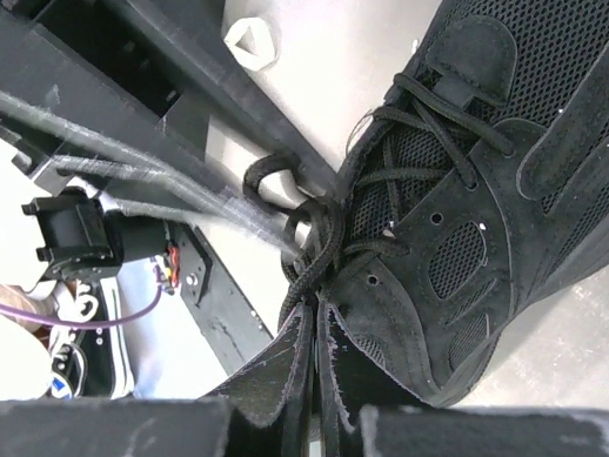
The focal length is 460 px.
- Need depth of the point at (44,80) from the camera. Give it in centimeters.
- 10.4 centimeters.
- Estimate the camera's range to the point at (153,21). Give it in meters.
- 0.111 meters.
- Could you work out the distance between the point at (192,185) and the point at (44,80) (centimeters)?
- 3.8 centimeters.
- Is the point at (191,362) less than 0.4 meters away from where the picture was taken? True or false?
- False.
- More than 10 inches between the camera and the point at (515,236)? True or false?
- False.
